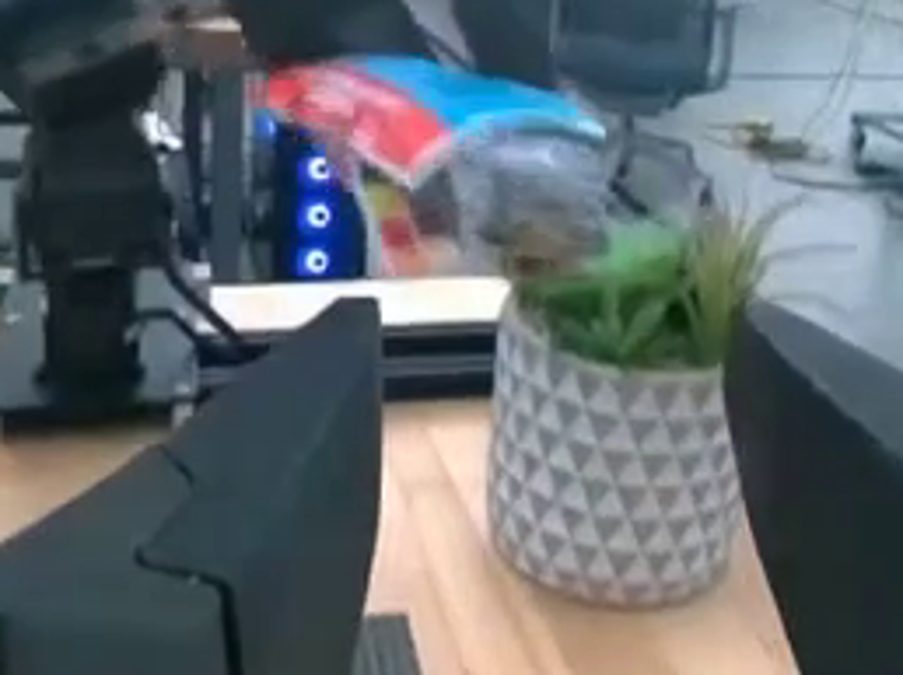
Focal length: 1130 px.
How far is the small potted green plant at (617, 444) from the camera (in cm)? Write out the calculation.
Real size ≈ 18.1 cm
Edges: (597, 603), (645, 225)
Apparent size = √((645 - 597)² + (603 - 225)²) = 381 px
Depth = focal length × real size / apparent size = 1130 × 18.1 / 381 = 53.7 cm
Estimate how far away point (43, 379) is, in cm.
64.9
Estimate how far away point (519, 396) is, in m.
0.530
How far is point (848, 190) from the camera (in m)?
4.098
